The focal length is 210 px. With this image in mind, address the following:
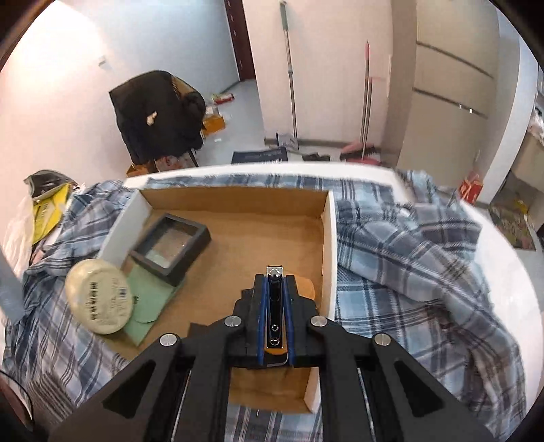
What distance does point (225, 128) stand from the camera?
2041mm

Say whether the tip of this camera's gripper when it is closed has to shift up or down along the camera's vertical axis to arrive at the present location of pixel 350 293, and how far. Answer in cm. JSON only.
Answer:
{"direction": "down", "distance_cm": 2.4}

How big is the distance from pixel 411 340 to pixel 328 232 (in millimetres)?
128

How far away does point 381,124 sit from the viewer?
3.995 feet

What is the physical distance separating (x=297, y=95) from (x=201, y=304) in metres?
1.48

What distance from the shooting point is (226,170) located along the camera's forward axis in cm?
30.6

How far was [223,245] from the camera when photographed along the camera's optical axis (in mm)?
213

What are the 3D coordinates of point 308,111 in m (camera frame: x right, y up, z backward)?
(0.268, 0.831, -1.328)

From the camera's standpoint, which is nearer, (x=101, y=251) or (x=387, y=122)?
(x=101, y=251)

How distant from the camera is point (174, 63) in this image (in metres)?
1.77

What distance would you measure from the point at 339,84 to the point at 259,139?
0.89 meters

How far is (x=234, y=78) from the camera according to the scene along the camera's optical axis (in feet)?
10.61

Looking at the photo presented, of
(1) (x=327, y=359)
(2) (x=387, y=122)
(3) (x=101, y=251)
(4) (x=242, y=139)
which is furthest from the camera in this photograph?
(4) (x=242, y=139)

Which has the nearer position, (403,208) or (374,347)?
(374,347)

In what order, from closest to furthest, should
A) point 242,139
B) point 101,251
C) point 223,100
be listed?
point 101,251
point 242,139
point 223,100

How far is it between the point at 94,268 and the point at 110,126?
194.2cm

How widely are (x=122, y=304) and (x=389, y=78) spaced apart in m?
1.59

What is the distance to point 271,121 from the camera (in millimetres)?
1495

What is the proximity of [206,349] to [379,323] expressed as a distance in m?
0.15

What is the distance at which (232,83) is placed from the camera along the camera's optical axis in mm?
3232

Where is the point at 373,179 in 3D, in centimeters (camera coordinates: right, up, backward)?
(14.1, 6.6, -25.9)

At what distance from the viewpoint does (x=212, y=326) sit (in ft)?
0.25

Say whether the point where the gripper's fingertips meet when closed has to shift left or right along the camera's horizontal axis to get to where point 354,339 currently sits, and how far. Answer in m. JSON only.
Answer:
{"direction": "right", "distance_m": 0.033}

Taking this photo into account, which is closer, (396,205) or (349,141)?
(396,205)

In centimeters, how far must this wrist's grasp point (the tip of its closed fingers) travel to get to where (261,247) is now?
8.1

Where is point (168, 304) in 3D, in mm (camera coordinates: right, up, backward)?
(-102, -77, -180)

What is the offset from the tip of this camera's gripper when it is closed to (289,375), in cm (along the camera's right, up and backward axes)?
(1.4, -8.1, -0.5)
